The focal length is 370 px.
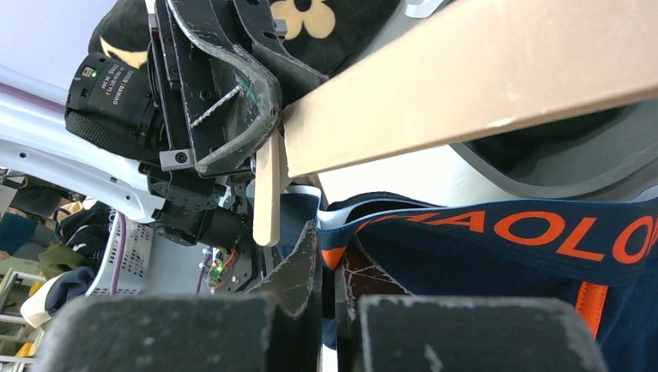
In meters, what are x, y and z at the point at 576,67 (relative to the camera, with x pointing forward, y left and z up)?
(0.073, -0.050, 0.024)

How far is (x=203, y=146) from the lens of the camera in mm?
183

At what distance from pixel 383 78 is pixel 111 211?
2.902 feet

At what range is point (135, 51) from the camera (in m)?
0.50

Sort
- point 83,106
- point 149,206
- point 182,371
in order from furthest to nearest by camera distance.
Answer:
point 149,206 → point 83,106 → point 182,371

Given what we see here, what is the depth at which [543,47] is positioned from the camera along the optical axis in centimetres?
7.7

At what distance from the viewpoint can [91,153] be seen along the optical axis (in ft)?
1.32

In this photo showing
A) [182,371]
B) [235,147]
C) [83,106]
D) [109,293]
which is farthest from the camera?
[109,293]

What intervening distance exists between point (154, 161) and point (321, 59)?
0.954 ft

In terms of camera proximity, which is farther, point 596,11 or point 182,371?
point 596,11

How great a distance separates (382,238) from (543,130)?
0.22 m

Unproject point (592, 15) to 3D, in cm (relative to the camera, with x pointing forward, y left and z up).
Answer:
(6.9, -5.0, 3.3)

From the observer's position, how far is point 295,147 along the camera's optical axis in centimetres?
14.3

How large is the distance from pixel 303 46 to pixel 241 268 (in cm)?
32.3

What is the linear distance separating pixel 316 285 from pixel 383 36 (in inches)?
19.92

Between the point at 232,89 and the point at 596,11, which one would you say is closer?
the point at 596,11

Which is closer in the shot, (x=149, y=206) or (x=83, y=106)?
(x=83, y=106)

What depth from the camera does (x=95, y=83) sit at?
0.819 ft

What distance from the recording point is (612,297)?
0.18 metres

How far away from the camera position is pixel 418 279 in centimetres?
13.4

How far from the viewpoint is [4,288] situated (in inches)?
141.67

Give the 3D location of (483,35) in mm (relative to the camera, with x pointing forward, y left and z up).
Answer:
(87, -37, 36)

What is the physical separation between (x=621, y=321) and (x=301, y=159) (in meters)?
0.19
